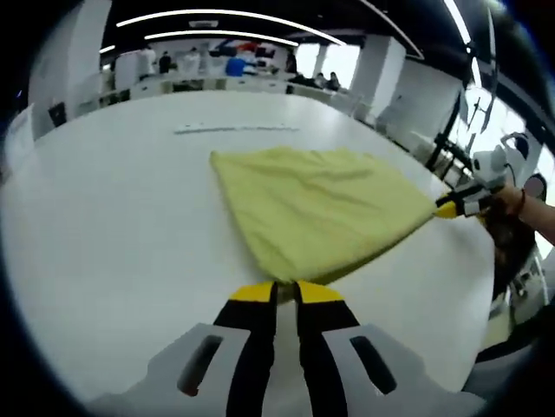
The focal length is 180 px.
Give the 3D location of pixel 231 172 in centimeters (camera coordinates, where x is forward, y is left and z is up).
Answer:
(22.0, 6.6, 4.0)

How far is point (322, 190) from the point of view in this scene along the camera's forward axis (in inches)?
8.84

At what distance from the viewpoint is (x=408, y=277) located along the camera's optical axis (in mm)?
152

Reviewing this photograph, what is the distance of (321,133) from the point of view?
43.8 cm

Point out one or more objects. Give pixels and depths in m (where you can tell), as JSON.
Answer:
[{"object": "garment", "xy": [321, 208], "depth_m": 0.198}, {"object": "thin strip", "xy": [234, 129], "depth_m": 0.349}, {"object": "table", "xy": [104, 252]}]

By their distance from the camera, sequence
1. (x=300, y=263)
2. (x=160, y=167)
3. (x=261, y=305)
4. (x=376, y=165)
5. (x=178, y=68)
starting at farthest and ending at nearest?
(x=178, y=68)
(x=376, y=165)
(x=160, y=167)
(x=300, y=263)
(x=261, y=305)

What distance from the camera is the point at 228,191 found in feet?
0.625

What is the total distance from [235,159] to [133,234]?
0.539 ft

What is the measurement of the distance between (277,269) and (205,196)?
0.113m

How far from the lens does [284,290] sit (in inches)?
4.92

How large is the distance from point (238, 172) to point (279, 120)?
299mm

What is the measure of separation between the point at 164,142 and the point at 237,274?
274mm

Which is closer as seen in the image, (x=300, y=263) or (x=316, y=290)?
(x=316, y=290)

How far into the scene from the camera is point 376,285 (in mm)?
141

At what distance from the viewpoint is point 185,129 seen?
307 mm

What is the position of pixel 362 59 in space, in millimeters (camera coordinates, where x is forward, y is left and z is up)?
(3229, -1964, 3636)

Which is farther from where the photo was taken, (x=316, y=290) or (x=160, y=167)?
(x=160, y=167)

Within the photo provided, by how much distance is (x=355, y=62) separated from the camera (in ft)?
11.956
